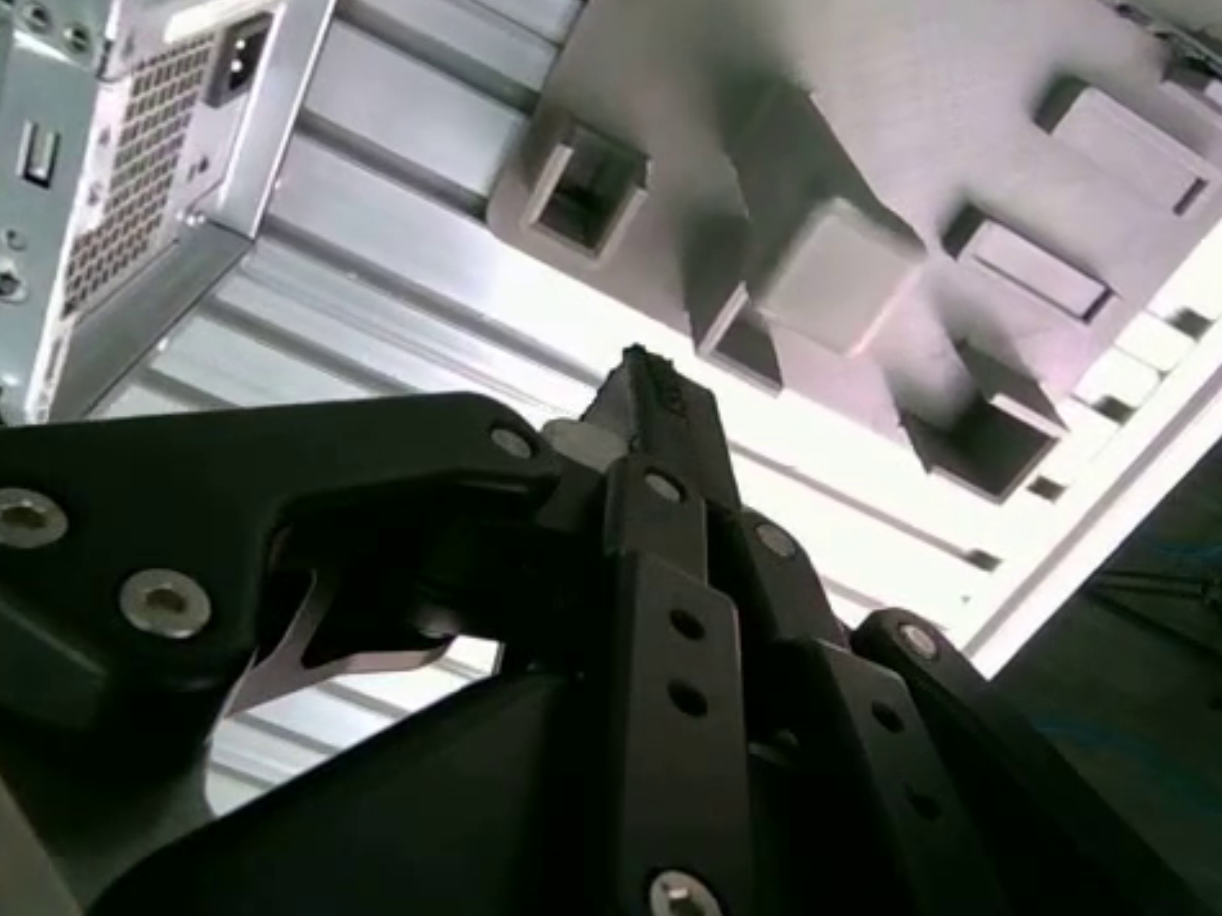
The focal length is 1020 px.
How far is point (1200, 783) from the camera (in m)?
1.611
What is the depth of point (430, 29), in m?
0.323
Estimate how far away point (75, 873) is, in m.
0.067
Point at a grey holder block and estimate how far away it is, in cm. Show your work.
Location: (991, 448)
Edges: (943, 475), (1024, 375)
Apparent size = sqrt((1024 - 943)**2 + (475 - 375)**2) = 129 px
Real size ~ 4.5 cm
Distance from the camera = focal length * real size / apparent size = 1020 * 4.5 / 129 = 35.6 cm
